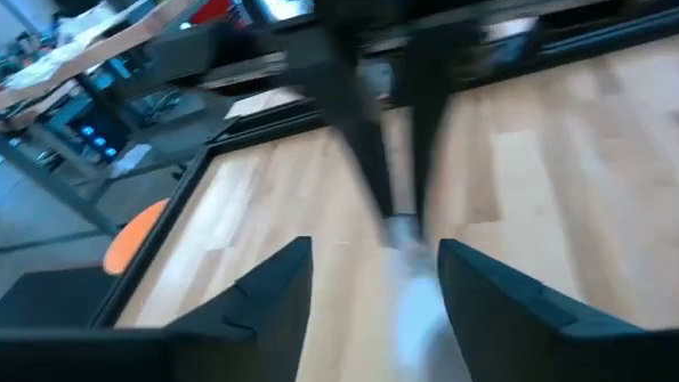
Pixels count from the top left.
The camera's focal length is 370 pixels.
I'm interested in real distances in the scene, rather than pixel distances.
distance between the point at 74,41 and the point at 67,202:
42.9 inches
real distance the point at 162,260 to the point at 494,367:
20.2 inches
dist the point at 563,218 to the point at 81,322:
91.2 inches
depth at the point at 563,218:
11.9 inches
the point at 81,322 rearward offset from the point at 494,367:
72.5 inches
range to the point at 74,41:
48.8 inches
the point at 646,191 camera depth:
11.3 inches
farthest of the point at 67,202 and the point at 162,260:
The point at 67,202
